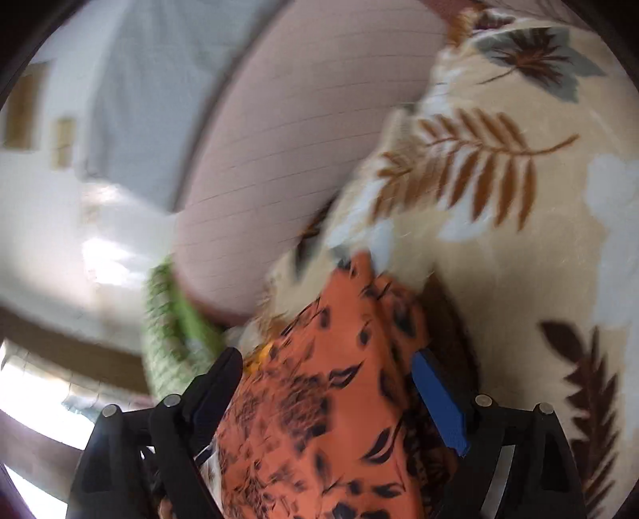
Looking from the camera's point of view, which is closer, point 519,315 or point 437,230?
point 519,315

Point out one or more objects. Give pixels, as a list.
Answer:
- white wall [44,224]

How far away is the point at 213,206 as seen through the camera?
38.5cm

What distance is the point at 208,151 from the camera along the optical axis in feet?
1.149

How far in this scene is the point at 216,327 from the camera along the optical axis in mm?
540

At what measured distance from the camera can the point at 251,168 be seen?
12.96 inches

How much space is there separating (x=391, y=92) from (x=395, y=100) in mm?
12

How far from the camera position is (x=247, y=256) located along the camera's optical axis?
1.397 feet

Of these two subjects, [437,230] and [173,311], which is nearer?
[437,230]

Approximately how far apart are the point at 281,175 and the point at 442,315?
28.7cm

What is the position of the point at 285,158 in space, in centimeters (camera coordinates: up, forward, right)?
(17.0, 31.2, -5.4)

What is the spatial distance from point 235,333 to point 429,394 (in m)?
0.506

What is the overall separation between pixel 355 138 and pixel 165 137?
378mm

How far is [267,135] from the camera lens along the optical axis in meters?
0.296

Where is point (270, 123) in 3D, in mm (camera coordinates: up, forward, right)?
(217, 286, -75)

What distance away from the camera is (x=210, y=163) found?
0.352 m

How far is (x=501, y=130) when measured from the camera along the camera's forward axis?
0.124 metres

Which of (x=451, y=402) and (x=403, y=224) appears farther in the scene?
(x=403, y=224)
